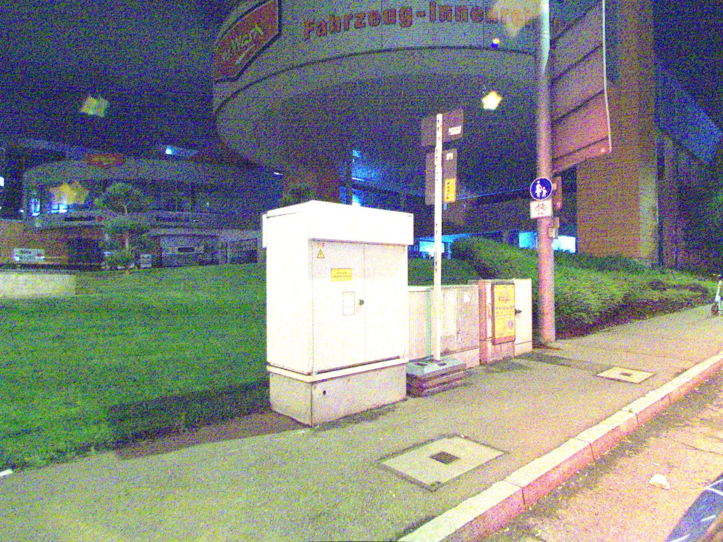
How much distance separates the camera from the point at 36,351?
4807mm

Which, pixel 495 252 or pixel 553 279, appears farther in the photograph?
pixel 495 252

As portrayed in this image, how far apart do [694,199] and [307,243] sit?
1400 inches

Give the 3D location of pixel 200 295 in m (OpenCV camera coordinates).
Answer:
(-3.14, 0.46, 8.75)

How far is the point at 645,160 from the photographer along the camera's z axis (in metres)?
24.0

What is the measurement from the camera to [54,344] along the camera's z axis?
16.4 feet

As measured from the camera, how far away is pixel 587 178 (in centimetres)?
2580

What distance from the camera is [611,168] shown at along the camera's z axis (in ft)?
81.8

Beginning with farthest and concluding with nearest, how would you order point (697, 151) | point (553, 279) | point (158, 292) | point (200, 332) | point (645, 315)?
point (697, 151)
point (645, 315)
point (553, 279)
point (158, 292)
point (200, 332)

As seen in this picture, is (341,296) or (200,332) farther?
(200,332)

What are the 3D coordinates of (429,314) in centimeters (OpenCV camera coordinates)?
(84, 52, 557)

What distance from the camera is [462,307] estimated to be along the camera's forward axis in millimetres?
6104

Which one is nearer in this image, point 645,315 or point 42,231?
point 645,315

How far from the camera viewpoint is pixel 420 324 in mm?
5444

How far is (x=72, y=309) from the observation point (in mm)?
6124

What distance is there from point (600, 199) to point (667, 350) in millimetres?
20413

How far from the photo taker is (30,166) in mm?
50881

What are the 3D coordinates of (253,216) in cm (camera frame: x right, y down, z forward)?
(-1273, -618, 5297)

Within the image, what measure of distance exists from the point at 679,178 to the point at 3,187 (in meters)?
69.2

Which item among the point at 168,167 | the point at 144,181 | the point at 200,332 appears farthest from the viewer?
the point at 144,181

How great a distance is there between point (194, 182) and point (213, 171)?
2349 millimetres

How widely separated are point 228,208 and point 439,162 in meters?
60.8

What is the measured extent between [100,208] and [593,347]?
39.9 feet
